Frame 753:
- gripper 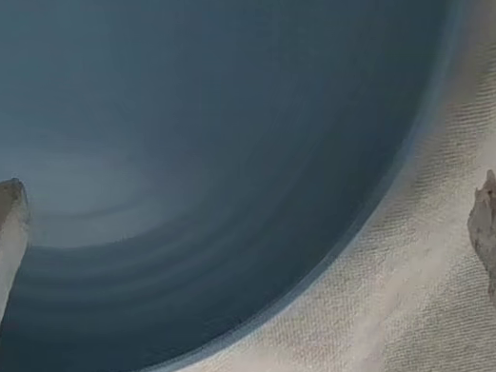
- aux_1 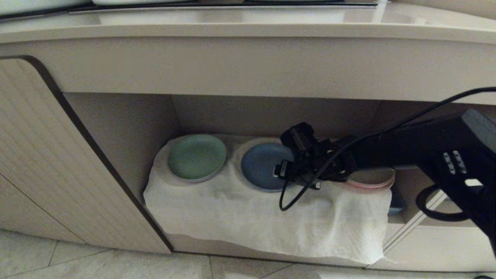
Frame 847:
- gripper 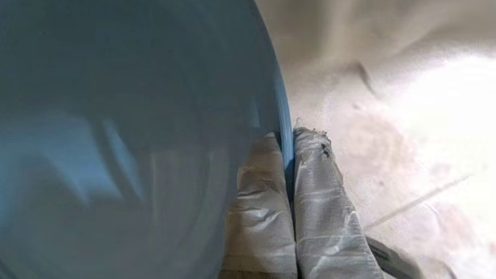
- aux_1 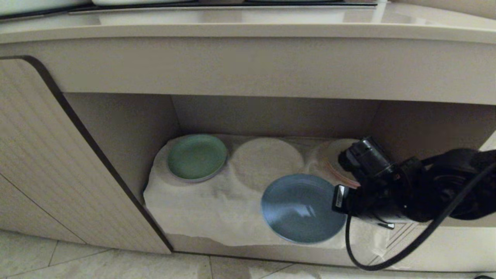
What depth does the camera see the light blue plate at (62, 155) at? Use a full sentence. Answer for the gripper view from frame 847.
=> The light blue plate at (62, 155) has a depth from the camera of 173 mm.
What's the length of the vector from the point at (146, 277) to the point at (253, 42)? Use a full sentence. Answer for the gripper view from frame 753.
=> The estimated distance from the point at (253, 42) to the point at (146, 277) is 62 mm.
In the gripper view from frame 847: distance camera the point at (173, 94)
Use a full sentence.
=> The camera sees the point at (173, 94) at a depth of 155 mm.
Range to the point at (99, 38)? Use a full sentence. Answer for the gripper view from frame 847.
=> The distance between the camera and the point at (99, 38) comes out to 160 mm.
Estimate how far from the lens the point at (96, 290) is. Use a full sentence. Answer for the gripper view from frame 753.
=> Looking through the camera, the point at (96, 290) is about 154 mm away.
